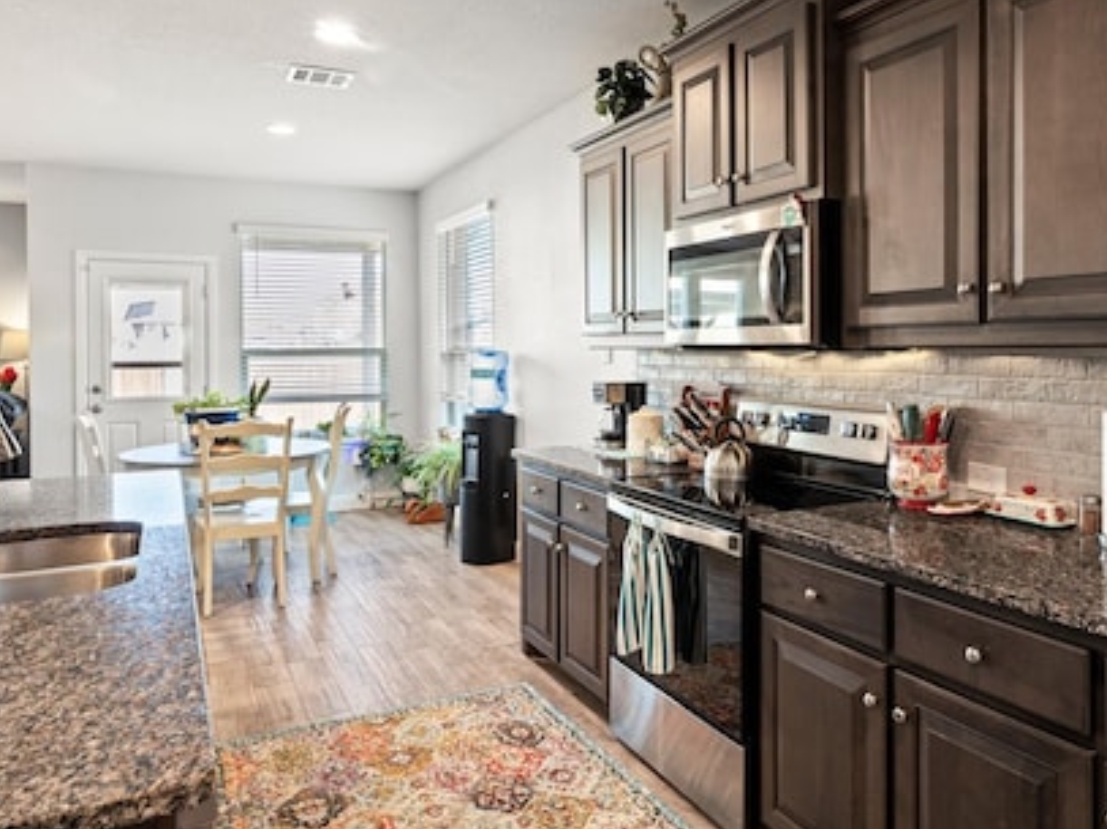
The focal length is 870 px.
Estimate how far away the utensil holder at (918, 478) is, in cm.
234.8
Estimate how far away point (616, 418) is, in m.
3.97
